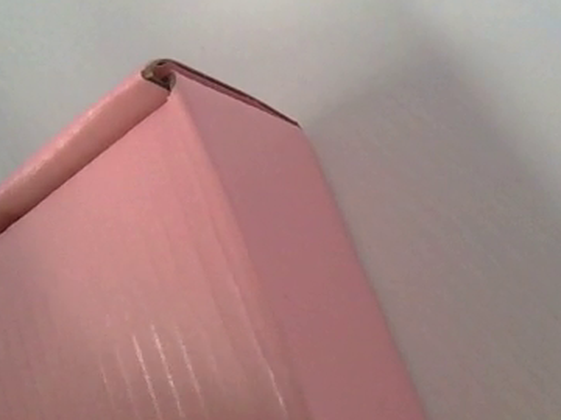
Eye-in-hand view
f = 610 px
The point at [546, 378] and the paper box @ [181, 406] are 56 mm apart.
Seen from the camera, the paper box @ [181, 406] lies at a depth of 83 mm.
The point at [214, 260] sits 83 mm from the camera.
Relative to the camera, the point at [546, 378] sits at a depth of 92 mm.
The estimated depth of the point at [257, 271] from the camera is 82 mm.
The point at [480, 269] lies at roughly 100 mm from the camera.
